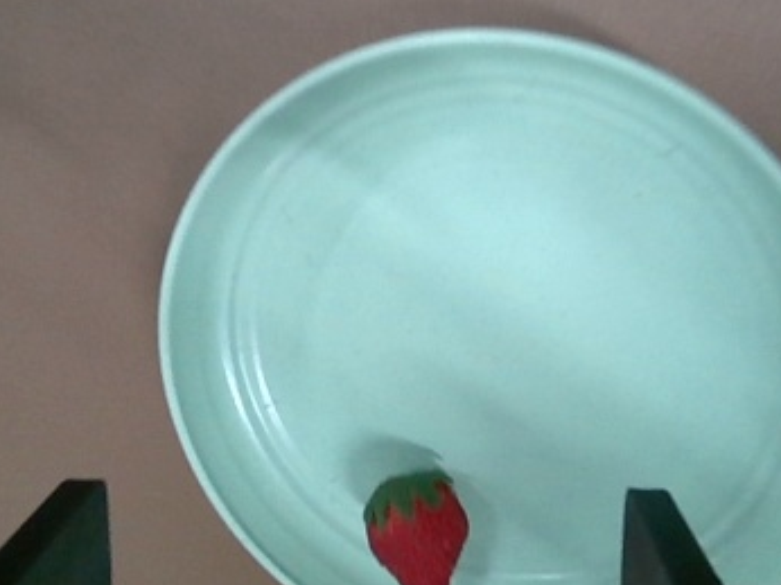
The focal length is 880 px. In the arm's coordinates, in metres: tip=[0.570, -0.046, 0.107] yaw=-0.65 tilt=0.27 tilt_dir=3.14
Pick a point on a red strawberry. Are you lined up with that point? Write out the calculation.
Red strawberry: at (418, 525)
Going straight down, the gripper lands at: (463, 326)
Gap right in the picture: about -0.011 m
Gap up in the picture: about -0.060 m
Picture right, in the arm's axes = (cos(yaw), sin(yaw)) = (cos(-0.65), sin(-0.65)) = (0.796, -0.605)
Picture up, in the arm's axes = (-sin(yaw), cos(yaw)) = (0.605, 0.796)
Move = gap right * picture right + gap up * picture up = -0.011 * (0.796, -0.605) + (-0.060) * (0.605, 0.796) = (-0.045, -0.041) m
Target = tip + move = (0.570, -0.046) + (-0.045, -0.041) = (0.525, -0.087) m
Length of the move = sqrt((-0.045)^2 + (-0.041)^2) = 0.061 m
Lined up (within 0.02 m)? 0.061 >= 0.02, so no
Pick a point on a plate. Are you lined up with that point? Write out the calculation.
Plate: at (488, 254)
Going straight down, the gripper lands at: (463, 326)
Gap right in the picture: about 0.008 m
Gap up in the picture: about 0.024 m
Picture right, in the arm's axes = (cos(yaw), sin(yaw)) = (cos(-0.65), sin(-0.65)) = (0.796, -0.605)
Picture up, in the arm's axes = (-sin(yaw), cos(yaw)) = (0.605, 0.796)
Move = gap right * picture right + gap up * picture up = 0.008 * (0.796, -0.605) + 0.024 * (0.605, 0.796) = (0.021, 0.014) m
Target = tip + move = (0.570, -0.046) + (0.021, 0.014) = (0.591, -0.032) m
Length of the move = sqrt(0.021^2 + 0.014^2) = 0.025 m
Lined up (within 0.02 m)? 0.025 >= 0.02, so no
